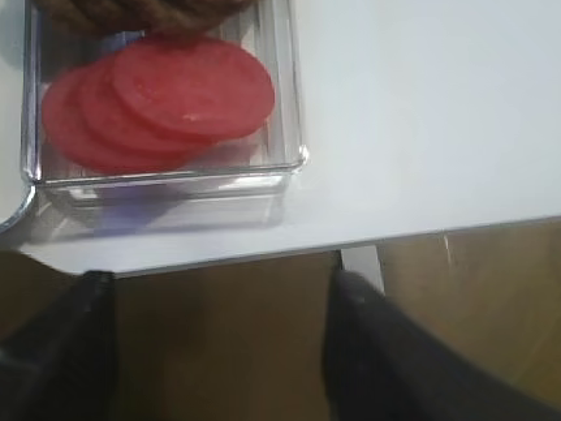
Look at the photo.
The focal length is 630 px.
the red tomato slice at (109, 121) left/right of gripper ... Left
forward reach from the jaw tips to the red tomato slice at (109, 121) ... 18.8 cm
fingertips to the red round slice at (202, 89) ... 21.2 cm
